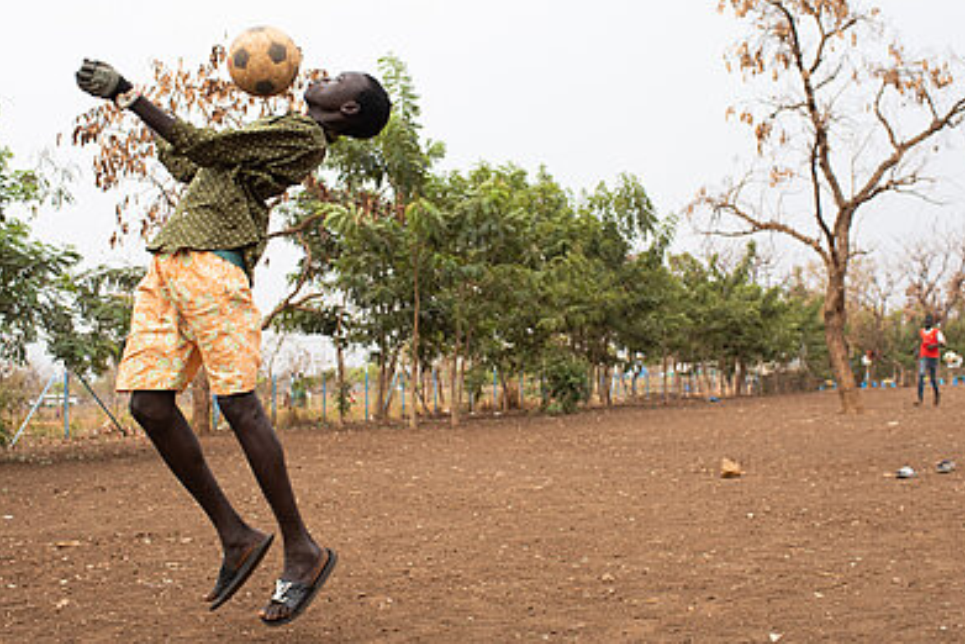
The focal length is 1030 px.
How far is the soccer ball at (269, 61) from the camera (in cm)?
371.1
